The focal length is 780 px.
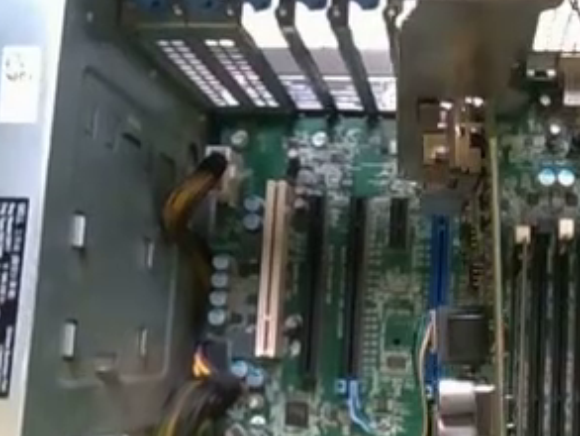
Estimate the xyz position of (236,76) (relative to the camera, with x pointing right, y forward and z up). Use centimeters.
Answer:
(-2.3, 35.9, 6.3)

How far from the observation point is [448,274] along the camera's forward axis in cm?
37.6

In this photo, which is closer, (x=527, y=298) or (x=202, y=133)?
(x=527, y=298)

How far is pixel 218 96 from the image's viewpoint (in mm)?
390

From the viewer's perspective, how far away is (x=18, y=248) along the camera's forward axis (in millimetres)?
263

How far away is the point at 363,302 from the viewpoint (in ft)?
1.254

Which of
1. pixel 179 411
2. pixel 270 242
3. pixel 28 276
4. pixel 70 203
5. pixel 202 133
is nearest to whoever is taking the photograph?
pixel 28 276

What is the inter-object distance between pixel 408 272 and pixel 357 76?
0.328 feet

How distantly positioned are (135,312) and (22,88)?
0.106 meters

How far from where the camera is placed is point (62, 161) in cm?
27.7

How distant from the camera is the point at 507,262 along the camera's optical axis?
14.65 inches

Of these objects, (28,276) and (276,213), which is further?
(276,213)

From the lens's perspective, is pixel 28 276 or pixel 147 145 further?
pixel 147 145

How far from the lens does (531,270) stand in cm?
36.5

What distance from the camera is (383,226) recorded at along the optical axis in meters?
0.388

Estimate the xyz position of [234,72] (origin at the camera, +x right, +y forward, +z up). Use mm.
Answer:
(-23, 353, 64)

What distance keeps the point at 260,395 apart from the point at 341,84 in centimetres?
15.5

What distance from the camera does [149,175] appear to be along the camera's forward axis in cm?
34.9

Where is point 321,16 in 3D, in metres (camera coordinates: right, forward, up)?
(0.013, 0.299, 0.076)

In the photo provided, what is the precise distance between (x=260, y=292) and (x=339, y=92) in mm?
103

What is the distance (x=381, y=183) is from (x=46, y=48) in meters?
0.178

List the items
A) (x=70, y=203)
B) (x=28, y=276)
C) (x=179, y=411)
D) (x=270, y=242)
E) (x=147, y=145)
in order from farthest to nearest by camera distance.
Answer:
1. (x=270, y=242)
2. (x=147, y=145)
3. (x=179, y=411)
4. (x=70, y=203)
5. (x=28, y=276)

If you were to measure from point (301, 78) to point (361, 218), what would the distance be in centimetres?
7.6
